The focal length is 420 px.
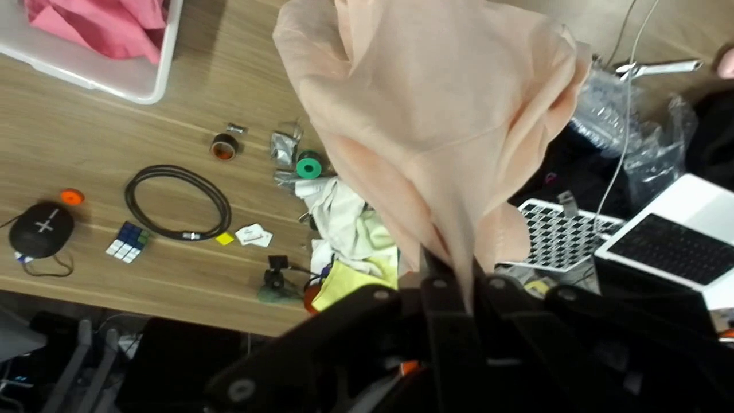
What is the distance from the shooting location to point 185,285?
3.684 feet

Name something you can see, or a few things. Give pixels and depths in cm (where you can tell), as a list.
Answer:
- white basket [163, 80]: 62.4 cm
- bright pink shirt [109, 34]: 63.8 cm
- peach shirt [424, 109]

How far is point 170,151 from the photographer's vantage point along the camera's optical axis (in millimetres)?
838

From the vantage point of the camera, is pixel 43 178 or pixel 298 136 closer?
pixel 298 136

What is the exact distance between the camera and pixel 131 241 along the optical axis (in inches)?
37.12

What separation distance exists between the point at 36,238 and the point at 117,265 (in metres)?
0.228

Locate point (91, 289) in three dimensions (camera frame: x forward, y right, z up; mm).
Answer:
(1130, -742, -218)

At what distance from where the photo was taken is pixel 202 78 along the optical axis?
734 millimetres

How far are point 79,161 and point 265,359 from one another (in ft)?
3.124

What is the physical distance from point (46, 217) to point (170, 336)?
1.402 meters

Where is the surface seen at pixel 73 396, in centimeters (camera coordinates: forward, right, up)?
(231.9, -162.1, -103.4)

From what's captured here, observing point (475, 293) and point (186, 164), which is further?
point (186, 164)

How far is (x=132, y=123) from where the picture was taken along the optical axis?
2.609ft

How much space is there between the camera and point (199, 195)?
0.913m

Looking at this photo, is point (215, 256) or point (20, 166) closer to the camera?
point (20, 166)

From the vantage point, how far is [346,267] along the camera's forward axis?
1003 millimetres

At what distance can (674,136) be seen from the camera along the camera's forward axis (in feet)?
2.511

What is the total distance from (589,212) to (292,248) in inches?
25.57
